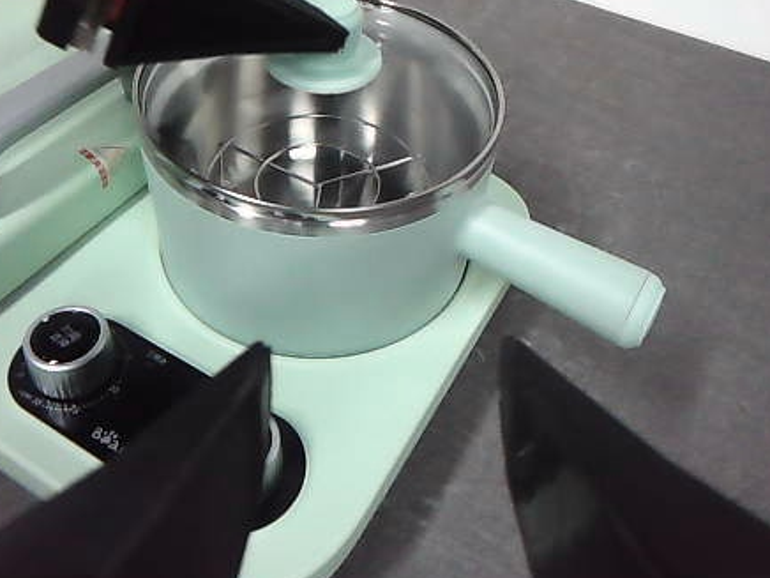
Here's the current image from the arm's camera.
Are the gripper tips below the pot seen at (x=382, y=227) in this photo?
Yes.
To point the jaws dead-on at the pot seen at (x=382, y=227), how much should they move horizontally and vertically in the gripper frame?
It's 0.1 centimeters left and 5.4 centimeters down in the gripper's frame.
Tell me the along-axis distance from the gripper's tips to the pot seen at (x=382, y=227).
16.8 centimeters in the pointing direction.
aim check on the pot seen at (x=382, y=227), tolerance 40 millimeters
No.
